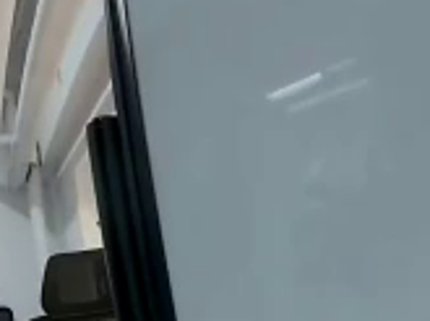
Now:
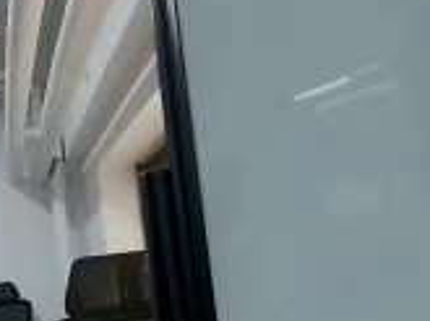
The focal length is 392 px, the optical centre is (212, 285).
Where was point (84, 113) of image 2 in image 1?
[58, 117]
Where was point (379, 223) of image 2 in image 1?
[296, 132]
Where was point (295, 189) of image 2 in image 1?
[224, 118]
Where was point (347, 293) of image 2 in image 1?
[275, 207]
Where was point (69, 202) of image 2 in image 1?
[46, 207]
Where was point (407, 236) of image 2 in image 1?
[322, 138]
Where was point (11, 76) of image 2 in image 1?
out of view
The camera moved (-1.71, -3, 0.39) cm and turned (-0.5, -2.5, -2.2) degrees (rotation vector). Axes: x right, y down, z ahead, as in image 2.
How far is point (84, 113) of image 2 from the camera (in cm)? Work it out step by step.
Match in image 1: (58, 117)
Lens distortion: too large to triangulate
Estimated depth ≈ 196.3 cm
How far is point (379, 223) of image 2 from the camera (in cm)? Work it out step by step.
Match in image 1: (296, 132)
Lens distortion: too large to triangulate
Estimated depth ≈ 11.5 cm
